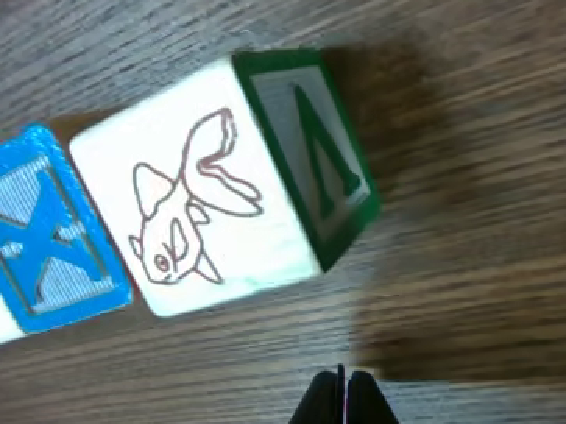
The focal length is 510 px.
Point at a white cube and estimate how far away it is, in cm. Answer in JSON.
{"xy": [229, 184], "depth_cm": 6.4}
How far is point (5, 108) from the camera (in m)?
0.113
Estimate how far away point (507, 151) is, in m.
0.080
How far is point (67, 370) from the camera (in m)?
0.135
